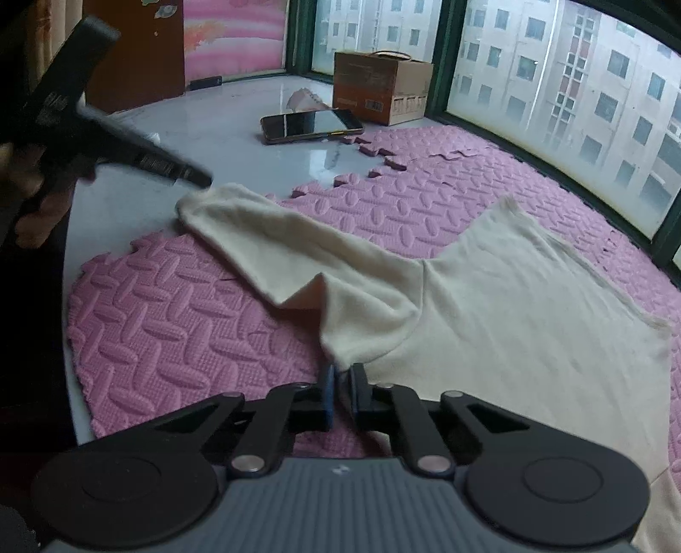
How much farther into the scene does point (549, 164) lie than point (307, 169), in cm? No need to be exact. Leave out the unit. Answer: 13
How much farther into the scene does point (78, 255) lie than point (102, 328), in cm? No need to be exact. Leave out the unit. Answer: 6
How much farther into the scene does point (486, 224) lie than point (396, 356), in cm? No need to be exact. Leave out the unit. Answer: 14
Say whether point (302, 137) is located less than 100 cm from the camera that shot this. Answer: yes
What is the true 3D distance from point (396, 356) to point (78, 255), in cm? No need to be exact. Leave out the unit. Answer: 31
